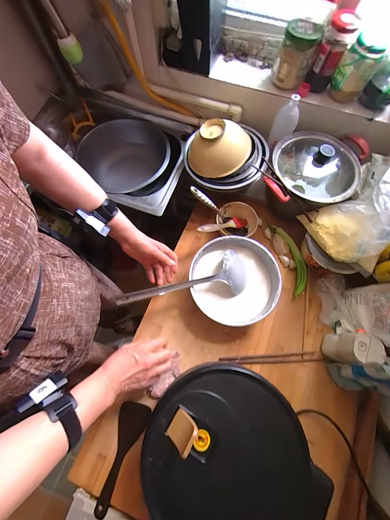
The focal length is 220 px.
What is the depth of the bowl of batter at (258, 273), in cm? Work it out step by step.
Edge pixels: (189, 279), (281, 279)
Actual size across the view ~ 24.4 cm
Apparent size = 281 - 189 = 92 px
Distance = focal length * actual size / apparent size = 220 * 24.4 / 92 = 58.3 cm
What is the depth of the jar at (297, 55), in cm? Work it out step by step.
Edge pixels: (307, 19), (284, 90)
Actual size across the view ~ 19.3 cm
Apparent size = sqrt((307 - 284)**2 + (90 - 19)**2) = 75 px
Distance = focal length * actual size / apparent size = 220 * 19.3 / 75 = 56.6 cm
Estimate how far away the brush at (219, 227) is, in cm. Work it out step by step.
Edge pixels: (197, 228), (246, 222)
Actual size across the view ~ 14.3 cm
Apparent size = sqrt((246 - 197)**2 + (228 - 222)**2) = 49 px
Distance = focal length * actual size / apparent size = 220 * 14.3 / 49 = 64.2 cm
